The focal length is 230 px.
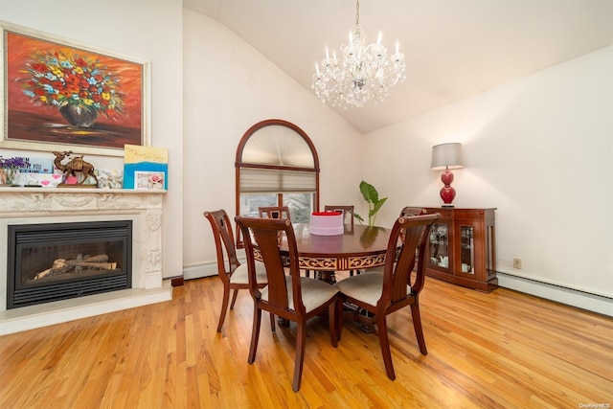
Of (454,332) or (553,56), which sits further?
(553,56)

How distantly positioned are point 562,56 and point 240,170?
12.4ft

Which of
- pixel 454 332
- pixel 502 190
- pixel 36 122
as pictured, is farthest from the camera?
pixel 502 190

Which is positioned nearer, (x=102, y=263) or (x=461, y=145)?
(x=102, y=263)

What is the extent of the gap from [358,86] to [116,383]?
8.91ft

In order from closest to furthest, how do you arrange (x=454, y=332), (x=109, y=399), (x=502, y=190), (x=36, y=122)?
(x=109, y=399) < (x=454, y=332) < (x=36, y=122) < (x=502, y=190)

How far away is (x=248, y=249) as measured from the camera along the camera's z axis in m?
1.41

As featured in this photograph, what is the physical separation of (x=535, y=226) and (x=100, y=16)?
513 centimetres

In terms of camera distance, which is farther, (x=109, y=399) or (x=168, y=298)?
(x=168, y=298)

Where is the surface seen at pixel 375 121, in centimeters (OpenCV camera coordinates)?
(126, -151, 413)

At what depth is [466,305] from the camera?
2.24m

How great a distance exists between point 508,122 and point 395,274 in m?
2.59

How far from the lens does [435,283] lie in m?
2.84

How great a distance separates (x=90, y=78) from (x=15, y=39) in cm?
54

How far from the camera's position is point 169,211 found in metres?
2.78

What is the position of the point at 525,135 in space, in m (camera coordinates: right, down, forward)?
(2.40, -0.76, 2.51)

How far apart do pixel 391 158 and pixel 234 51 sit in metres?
3.06

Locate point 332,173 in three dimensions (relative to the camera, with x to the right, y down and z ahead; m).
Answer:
(0.50, -0.58, 4.34)

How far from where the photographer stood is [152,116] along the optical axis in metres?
2.66

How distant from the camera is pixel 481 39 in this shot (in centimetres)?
230

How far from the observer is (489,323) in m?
1.90

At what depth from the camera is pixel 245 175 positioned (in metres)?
3.49

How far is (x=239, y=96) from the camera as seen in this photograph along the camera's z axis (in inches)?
135
